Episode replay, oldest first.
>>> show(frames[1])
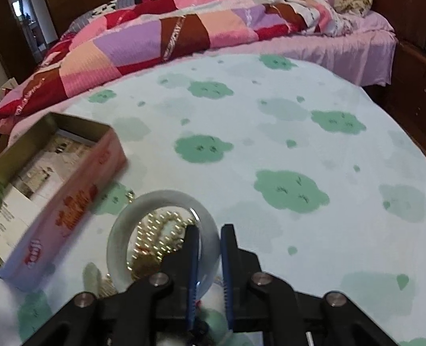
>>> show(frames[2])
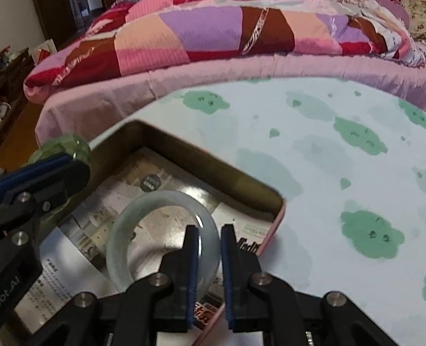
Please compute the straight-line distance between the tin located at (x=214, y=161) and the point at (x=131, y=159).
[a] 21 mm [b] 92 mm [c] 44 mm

[b] 92 mm

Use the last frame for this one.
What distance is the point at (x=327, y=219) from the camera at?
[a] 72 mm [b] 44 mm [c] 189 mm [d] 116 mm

[c] 189 mm

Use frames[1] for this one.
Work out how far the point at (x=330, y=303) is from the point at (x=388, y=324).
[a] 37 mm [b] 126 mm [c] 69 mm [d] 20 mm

[b] 126 mm

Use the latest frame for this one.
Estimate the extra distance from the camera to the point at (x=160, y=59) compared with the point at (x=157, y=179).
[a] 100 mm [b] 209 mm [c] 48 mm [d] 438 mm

[d] 438 mm

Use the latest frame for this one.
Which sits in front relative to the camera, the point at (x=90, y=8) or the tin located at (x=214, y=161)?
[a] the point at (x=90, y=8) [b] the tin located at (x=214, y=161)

[b] the tin located at (x=214, y=161)

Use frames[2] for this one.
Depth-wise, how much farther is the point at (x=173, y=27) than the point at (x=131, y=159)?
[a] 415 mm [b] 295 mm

[a] 415 mm

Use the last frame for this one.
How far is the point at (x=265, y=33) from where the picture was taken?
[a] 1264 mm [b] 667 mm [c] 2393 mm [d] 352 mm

[b] 667 mm

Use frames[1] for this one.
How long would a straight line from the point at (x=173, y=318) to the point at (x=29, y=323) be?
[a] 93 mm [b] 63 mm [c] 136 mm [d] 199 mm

[d] 199 mm

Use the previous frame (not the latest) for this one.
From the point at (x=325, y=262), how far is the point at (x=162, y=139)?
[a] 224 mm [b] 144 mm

[a] 224 mm

